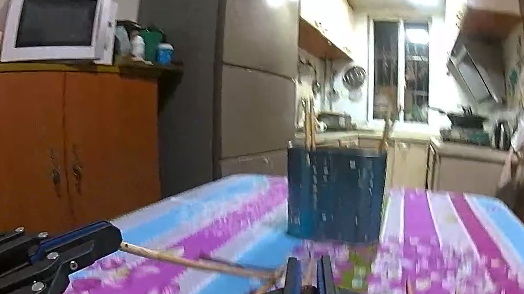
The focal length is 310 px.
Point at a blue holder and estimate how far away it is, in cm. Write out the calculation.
Location: (334, 185)
Edges: (288, 193), (383, 197)
Apparent span = √((383 − 288)² + (197 − 193)²) = 95 px
True span ≈ 14.0 cm
Distance = focal length × true span / apparent span = 310 × 14.0 / 95 = 45.7 cm
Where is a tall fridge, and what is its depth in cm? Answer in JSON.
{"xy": [229, 19], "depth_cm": 98.4}
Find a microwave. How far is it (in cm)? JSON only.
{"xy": [76, 19], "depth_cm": 63.2}
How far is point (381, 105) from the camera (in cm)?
366.7
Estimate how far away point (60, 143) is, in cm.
69.8
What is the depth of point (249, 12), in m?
1.07
